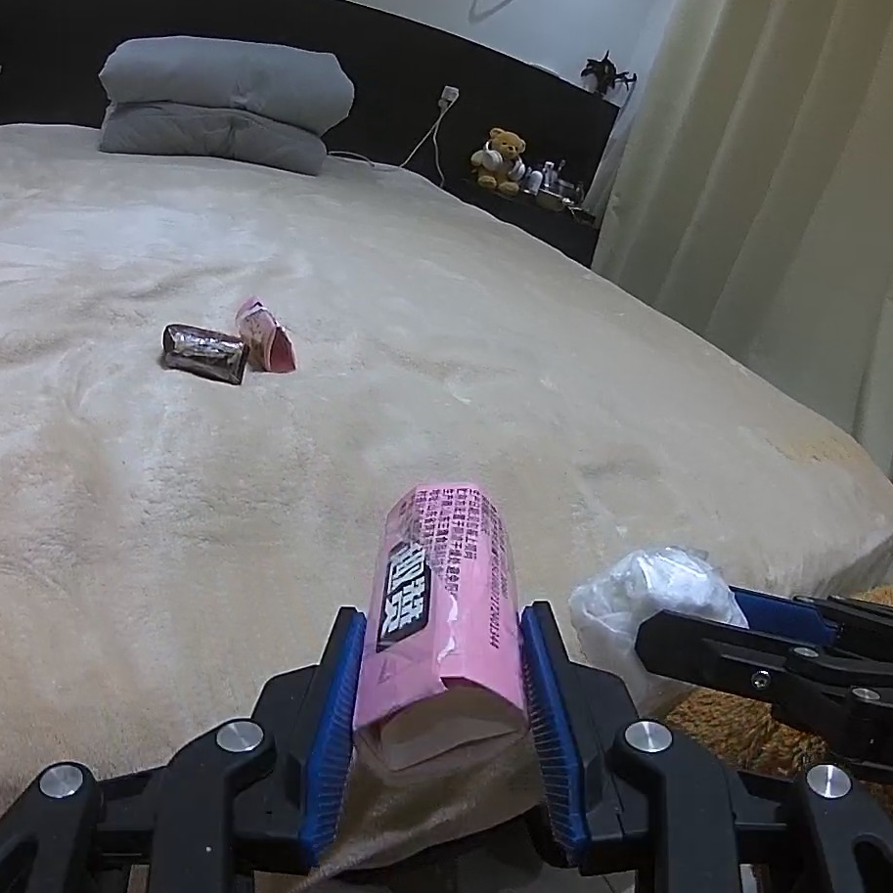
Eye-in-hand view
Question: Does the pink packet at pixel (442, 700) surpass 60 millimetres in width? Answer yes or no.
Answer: No

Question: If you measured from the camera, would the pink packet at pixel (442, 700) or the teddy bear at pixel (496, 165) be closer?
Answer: pink packet

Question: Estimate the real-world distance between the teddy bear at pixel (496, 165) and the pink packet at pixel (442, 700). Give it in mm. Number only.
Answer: 2292

